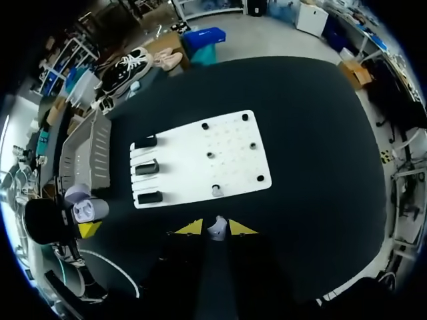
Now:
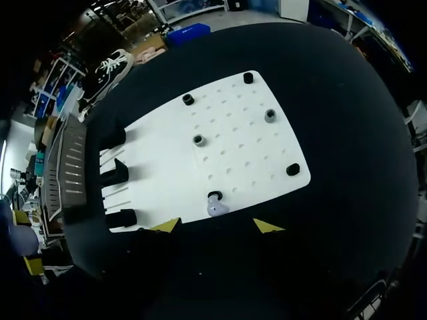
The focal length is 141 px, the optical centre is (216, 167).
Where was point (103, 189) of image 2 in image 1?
[133, 176]
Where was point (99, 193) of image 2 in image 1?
[126, 179]
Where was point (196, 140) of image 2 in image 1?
[208, 154]
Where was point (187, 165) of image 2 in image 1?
[201, 168]
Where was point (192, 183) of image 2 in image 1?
[203, 178]
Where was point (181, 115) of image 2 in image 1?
[199, 136]
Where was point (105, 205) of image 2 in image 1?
[134, 188]
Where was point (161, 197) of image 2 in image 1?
[182, 185]
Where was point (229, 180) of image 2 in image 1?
[225, 179]
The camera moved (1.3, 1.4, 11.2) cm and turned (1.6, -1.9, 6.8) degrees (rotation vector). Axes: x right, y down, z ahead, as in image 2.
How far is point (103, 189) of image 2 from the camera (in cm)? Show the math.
Match in image 1: (133, 176)
Lens distortion: too large to triangulate
Depth ≈ 18.6 cm
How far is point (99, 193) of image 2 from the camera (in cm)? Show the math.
Match in image 1: (126, 179)
Lens distortion: too large to triangulate
Depth ≈ 19.9 cm
